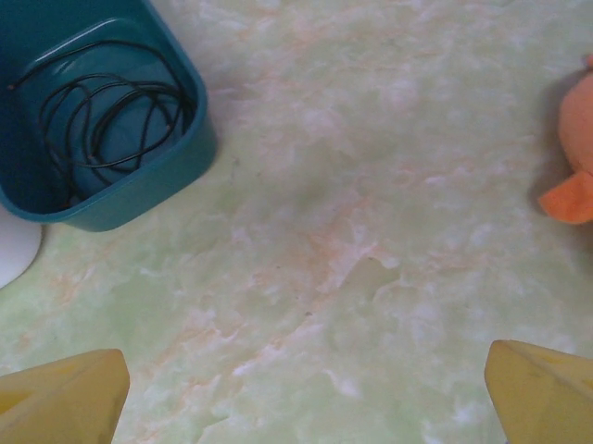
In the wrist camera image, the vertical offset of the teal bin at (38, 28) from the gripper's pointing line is 10 cm up.
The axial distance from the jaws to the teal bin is 32 cm.
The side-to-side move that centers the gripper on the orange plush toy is 18 cm to the right.
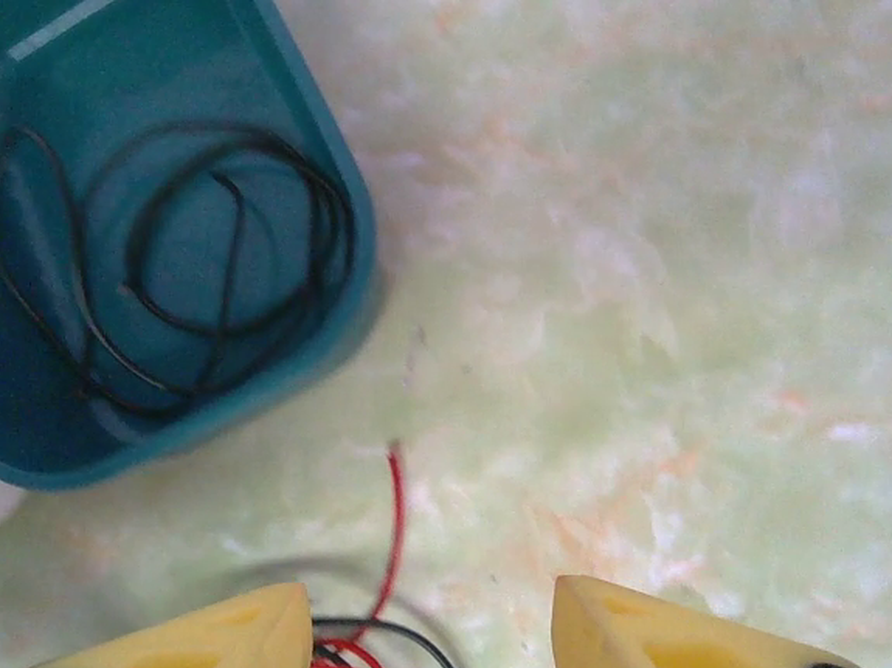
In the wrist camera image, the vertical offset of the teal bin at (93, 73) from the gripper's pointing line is 8 cm up.
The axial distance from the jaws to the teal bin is 25 cm.
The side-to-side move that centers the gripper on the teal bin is 16 cm to the left.
